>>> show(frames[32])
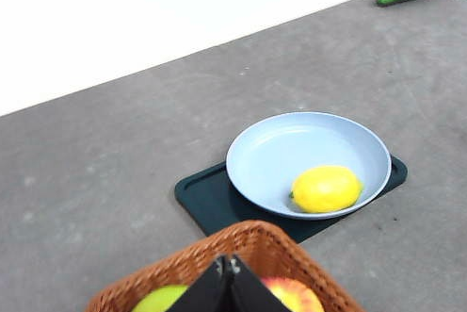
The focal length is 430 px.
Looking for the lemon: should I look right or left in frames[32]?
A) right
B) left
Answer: A)
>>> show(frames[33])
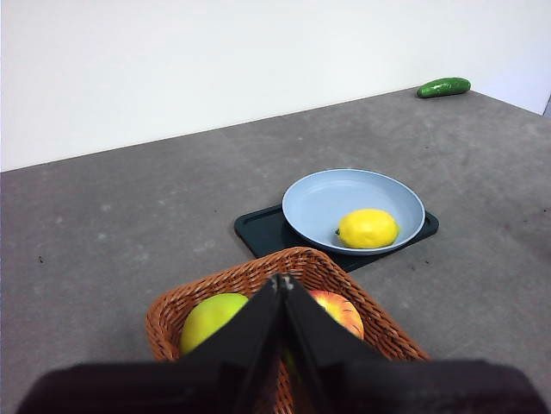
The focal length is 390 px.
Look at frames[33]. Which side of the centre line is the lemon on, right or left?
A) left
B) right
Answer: B)
